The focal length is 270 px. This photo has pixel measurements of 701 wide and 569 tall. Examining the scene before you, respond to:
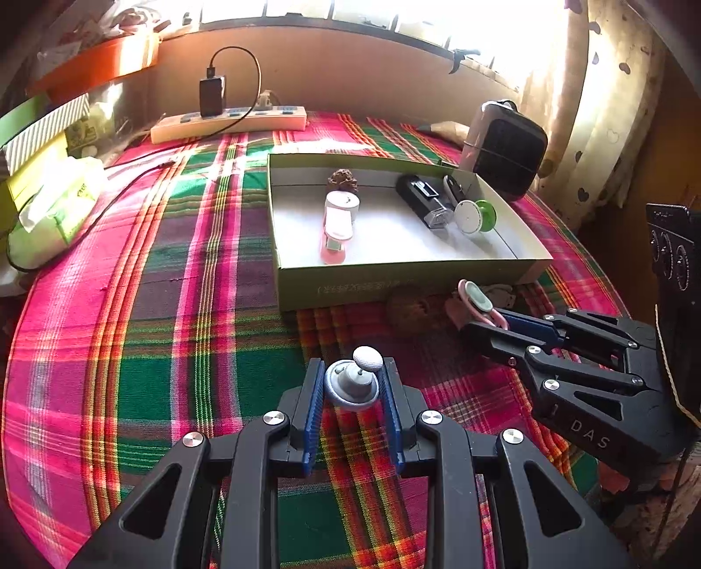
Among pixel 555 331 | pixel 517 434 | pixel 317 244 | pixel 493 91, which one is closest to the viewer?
pixel 517 434

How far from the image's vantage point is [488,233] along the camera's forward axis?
258 mm

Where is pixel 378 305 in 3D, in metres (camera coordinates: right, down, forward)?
(0.018, 0.005, 0.172)

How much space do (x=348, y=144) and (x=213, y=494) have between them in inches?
15.65

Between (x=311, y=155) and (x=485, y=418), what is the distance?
24.6 centimetres

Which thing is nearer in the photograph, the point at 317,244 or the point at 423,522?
the point at 423,522

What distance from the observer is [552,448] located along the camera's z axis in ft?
0.405

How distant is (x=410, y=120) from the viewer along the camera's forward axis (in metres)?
0.545

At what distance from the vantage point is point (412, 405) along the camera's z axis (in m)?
0.087

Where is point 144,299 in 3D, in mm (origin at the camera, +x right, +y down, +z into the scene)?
(-136, 1, 140)

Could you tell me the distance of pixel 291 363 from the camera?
138 millimetres

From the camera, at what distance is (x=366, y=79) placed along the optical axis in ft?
1.479

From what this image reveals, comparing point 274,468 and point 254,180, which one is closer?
point 274,468

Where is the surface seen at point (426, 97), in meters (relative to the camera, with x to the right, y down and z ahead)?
(0.184, -0.481, 0.498)

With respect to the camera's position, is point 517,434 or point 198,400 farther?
point 198,400

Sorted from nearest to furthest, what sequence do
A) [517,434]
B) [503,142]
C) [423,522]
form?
[517,434]
[423,522]
[503,142]

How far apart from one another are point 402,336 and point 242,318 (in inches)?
3.79

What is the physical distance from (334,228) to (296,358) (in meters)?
0.084

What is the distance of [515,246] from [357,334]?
0.206m

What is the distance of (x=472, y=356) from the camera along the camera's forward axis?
0.532 ft

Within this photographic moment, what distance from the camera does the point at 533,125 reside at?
0.243 m

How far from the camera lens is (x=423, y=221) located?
24.1 cm

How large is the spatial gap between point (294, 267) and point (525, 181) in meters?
0.359
